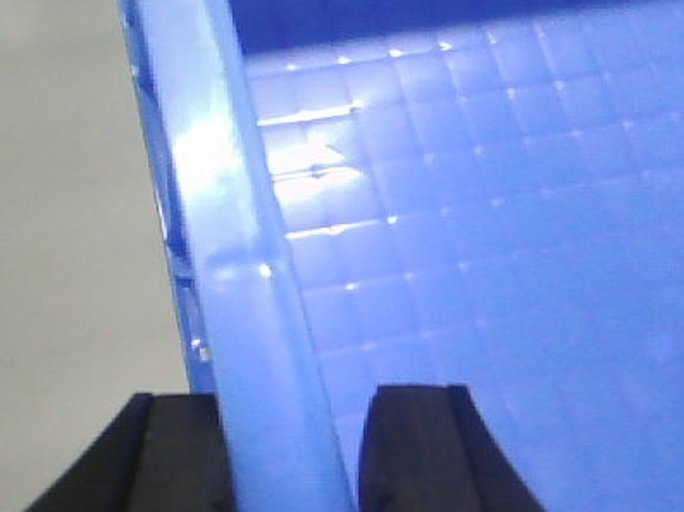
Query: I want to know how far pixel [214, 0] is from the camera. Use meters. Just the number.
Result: 0.161
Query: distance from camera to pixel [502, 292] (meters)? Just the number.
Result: 0.299
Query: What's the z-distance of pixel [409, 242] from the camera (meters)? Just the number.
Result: 0.303
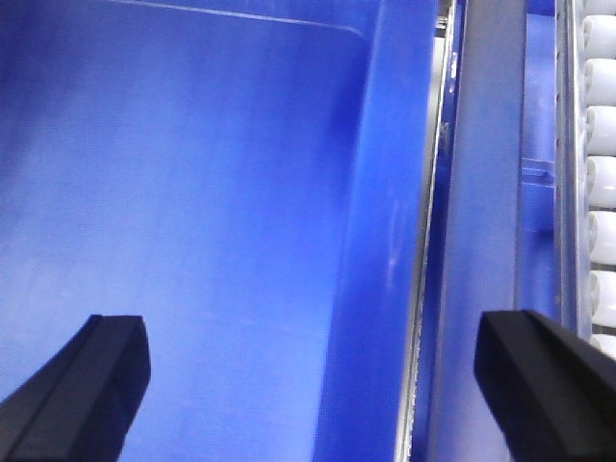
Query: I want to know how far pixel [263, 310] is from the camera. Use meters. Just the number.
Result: 0.252
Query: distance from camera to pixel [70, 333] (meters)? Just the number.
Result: 0.246
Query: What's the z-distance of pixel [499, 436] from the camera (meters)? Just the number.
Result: 0.197
